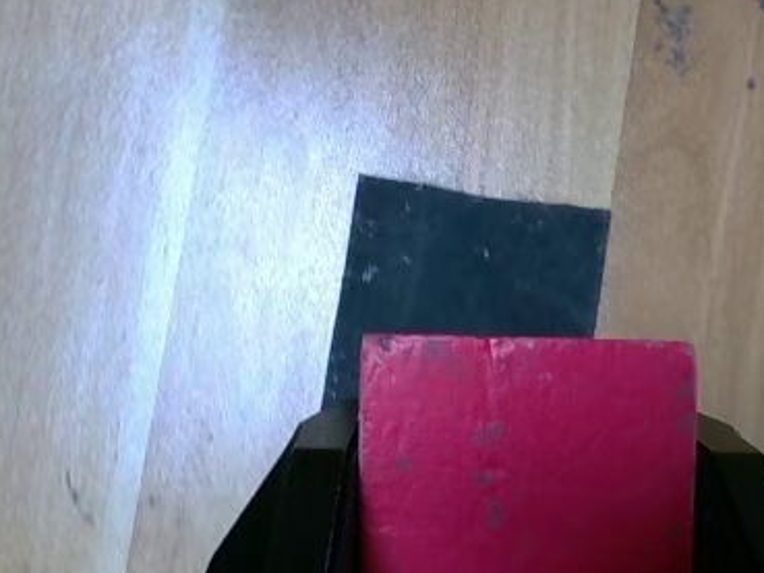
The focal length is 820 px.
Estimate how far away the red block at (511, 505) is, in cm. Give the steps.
Real span: about 4.2 cm
Edges: (360, 502), (691, 509)
Apparent span = sqrt((691 - 360)^2 + (509 - 502)^2) = 331 px
Distance = focal length * real span / apparent span = 820 * 4.2 / 331 = 10.4 cm
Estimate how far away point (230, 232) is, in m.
0.159
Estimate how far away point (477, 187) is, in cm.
16.0
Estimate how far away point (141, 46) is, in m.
0.161
